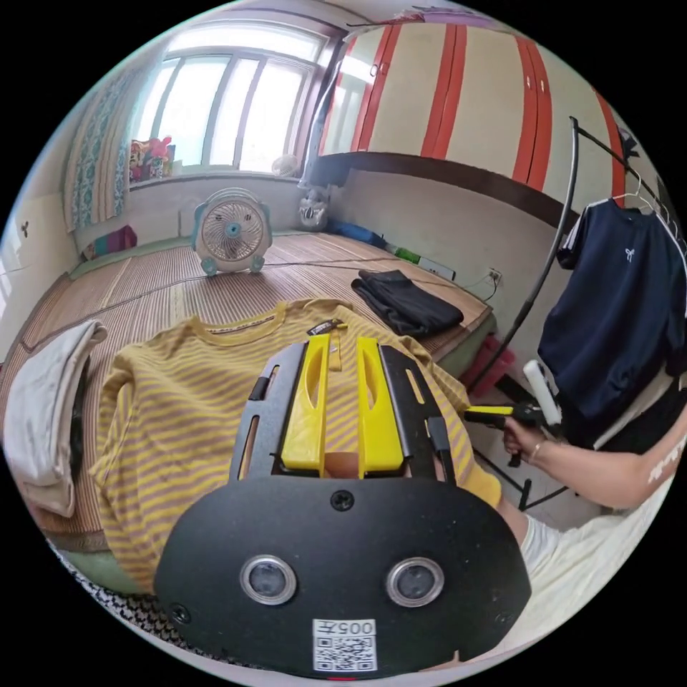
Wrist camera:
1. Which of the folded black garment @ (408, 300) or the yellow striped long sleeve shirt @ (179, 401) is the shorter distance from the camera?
yellow striped long sleeve shirt
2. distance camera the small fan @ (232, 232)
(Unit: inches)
28.1
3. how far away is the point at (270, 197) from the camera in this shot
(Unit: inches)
65.0
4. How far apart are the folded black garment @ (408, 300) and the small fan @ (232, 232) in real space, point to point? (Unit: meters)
0.808
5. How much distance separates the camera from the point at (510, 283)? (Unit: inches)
48.8
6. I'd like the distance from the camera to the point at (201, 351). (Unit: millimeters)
418
